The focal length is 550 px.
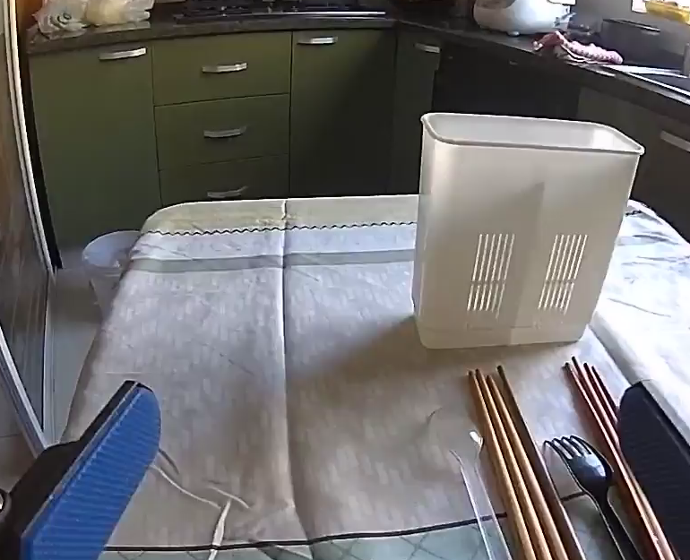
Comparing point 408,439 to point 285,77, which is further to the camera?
point 285,77

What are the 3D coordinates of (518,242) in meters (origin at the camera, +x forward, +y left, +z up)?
(0.346, -0.112, 0.024)

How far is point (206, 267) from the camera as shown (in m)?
0.483

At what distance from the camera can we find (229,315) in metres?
0.425

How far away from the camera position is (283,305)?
0.438 m

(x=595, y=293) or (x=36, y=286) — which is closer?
(x=595, y=293)

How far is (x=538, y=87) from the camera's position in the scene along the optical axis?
4.172ft

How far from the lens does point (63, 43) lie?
4.606ft

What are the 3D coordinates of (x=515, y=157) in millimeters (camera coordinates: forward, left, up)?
(312, -101, 72)

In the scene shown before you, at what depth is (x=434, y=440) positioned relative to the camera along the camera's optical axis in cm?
32.2

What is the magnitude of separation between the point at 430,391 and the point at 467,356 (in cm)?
4.8

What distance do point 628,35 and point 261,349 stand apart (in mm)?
1546

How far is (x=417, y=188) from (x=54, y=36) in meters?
1.354

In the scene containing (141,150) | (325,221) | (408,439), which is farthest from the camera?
(141,150)

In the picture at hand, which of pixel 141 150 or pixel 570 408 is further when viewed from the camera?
pixel 141 150

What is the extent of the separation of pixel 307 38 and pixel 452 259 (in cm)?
158.6

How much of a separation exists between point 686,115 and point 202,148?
145.9cm

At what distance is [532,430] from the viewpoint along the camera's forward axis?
0.325 meters

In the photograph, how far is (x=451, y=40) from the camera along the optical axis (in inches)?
61.10

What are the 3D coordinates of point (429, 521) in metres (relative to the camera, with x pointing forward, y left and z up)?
(0.271, -0.043, -0.129)

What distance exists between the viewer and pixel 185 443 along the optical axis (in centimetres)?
31.4

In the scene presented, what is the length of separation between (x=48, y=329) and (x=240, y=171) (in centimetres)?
85.1

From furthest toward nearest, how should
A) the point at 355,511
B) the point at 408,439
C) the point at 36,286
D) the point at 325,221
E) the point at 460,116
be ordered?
the point at 36,286
the point at 325,221
the point at 460,116
the point at 408,439
the point at 355,511
